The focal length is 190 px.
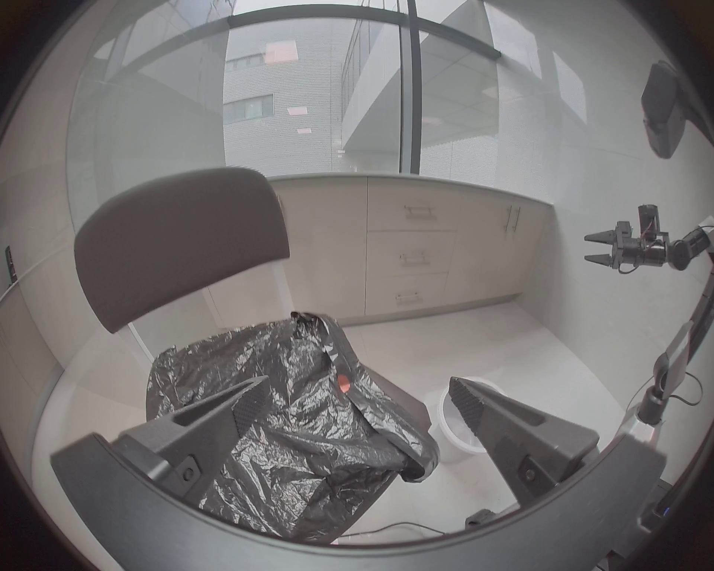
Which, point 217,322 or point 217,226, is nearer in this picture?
point 217,226

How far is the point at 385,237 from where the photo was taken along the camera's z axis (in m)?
0.806

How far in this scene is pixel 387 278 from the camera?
915 millimetres

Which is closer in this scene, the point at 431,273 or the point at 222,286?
the point at 222,286

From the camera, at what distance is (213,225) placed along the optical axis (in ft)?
0.885

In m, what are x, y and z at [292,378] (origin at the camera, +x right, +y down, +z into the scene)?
(-0.105, 0.149, 0.287)

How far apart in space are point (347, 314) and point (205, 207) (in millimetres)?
805

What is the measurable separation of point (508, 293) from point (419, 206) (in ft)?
3.206

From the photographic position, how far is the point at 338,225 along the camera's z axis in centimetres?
74.7

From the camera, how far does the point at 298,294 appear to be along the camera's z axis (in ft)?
2.855

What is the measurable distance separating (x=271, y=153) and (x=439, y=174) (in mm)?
1201

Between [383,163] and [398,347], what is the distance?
119.5 centimetres

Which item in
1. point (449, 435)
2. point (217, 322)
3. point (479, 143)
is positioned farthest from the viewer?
point (479, 143)

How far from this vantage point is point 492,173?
52.04 inches

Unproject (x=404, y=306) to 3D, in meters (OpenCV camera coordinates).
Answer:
(0.253, 0.103, 1.026)

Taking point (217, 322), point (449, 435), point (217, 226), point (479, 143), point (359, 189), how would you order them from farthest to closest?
point (479, 143)
point (217, 322)
point (359, 189)
point (449, 435)
point (217, 226)

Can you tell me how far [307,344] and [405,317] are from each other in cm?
90.3

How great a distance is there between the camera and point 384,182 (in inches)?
27.16

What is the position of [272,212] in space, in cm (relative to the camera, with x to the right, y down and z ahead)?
(-16.6, -14.6, 34.2)

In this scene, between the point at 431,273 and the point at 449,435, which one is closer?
the point at 449,435

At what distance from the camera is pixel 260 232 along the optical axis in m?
0.335

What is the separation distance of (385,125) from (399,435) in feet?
5.052

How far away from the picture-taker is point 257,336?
0.342 meters
